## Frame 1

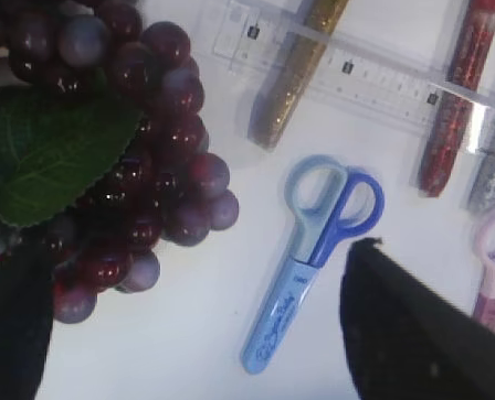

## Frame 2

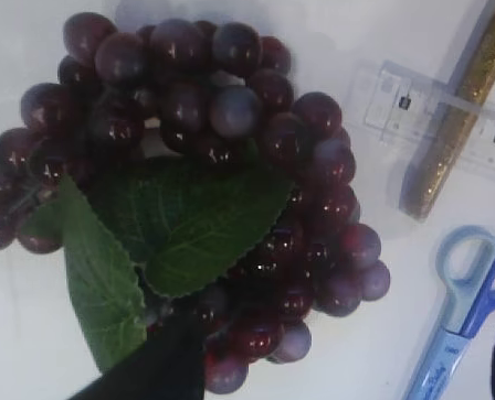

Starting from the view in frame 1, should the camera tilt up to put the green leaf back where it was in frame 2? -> yes
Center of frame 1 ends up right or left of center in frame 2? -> right
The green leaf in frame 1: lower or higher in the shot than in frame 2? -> higher
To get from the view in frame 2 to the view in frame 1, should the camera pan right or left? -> right
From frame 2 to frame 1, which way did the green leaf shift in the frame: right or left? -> left
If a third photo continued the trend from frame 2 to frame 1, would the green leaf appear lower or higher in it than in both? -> higher
